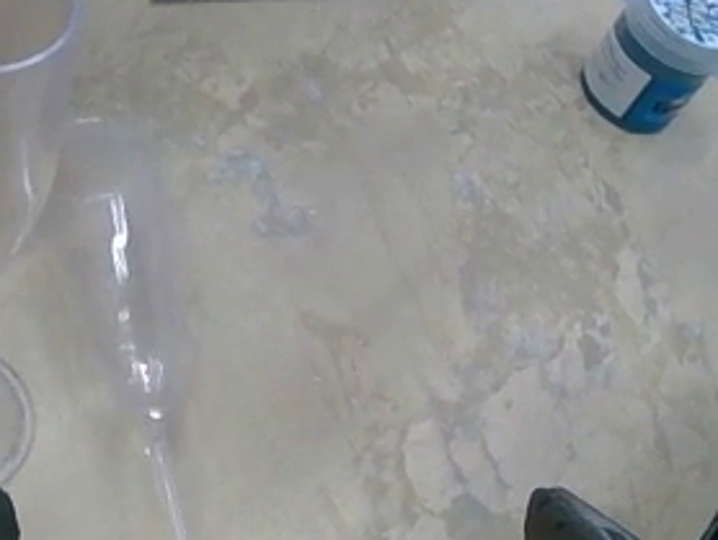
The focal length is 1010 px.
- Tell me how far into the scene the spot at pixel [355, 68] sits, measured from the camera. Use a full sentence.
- From the viewpoint of this photo, the spot at pixel [355, 68] is 22.7 inches away.
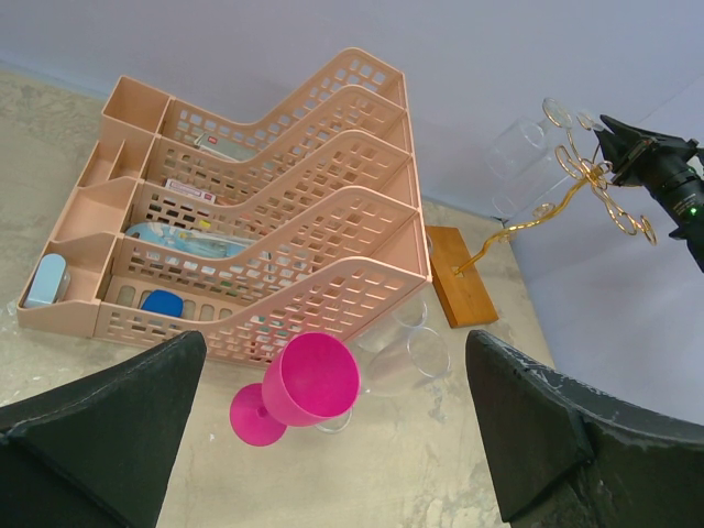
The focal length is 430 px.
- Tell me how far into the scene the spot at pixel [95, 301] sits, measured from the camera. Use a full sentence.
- From the viewpoint of this photo, the spot at pixel [95, 301] is 15.8 inches away.
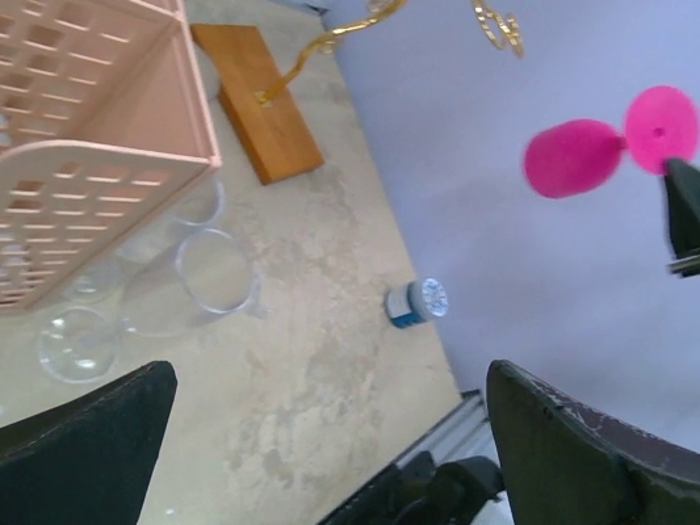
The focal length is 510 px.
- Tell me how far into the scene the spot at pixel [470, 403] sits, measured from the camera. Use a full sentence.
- From the viewpoint of this photo, the spot at pixel [470, 403] is 33.7 inches away.
